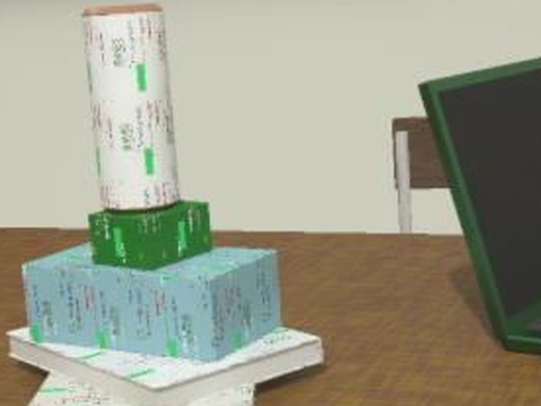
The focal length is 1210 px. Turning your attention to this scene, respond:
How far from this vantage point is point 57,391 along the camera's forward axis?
780mm

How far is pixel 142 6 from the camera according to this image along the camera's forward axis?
774mm

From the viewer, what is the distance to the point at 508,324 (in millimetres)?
834

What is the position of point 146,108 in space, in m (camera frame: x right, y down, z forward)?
(-0.080, -0.060, 0.780)

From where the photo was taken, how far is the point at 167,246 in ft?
2.596

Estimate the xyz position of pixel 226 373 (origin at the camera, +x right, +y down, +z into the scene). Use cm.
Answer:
(-2.8, 10.7, 75.3)

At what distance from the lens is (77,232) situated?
1375 millimetres

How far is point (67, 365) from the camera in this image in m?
0.803

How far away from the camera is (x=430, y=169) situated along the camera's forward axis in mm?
2725

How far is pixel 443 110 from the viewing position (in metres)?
0.835

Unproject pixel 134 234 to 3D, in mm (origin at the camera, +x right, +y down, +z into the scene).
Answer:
(-89, 20, 784)

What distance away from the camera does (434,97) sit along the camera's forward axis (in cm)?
83.0
